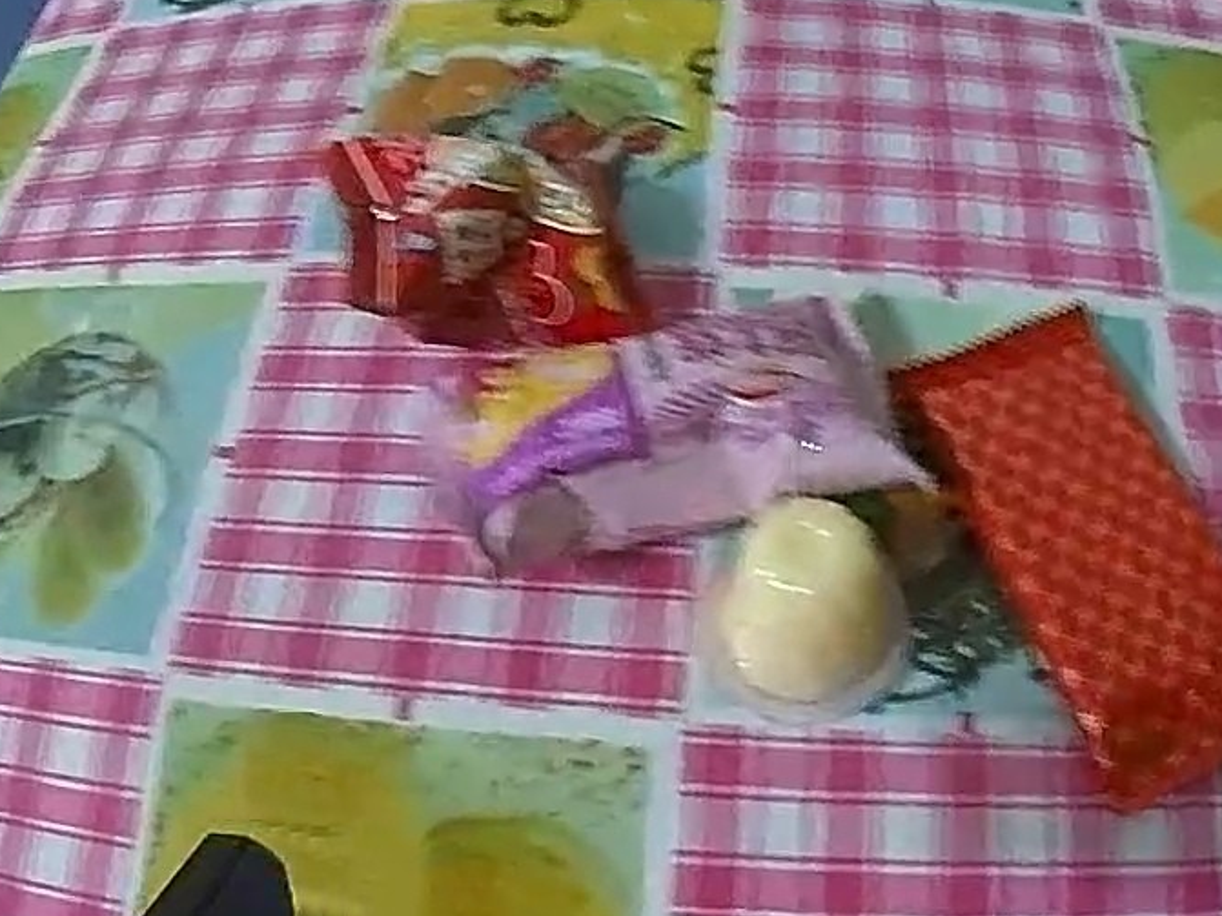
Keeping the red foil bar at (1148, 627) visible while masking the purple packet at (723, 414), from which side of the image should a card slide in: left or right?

left

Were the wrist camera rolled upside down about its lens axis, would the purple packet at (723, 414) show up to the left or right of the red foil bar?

right

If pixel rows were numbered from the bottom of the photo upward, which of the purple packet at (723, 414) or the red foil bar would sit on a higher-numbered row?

the purple packet

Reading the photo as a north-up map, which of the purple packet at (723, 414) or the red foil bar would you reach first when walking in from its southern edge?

the red foil bar

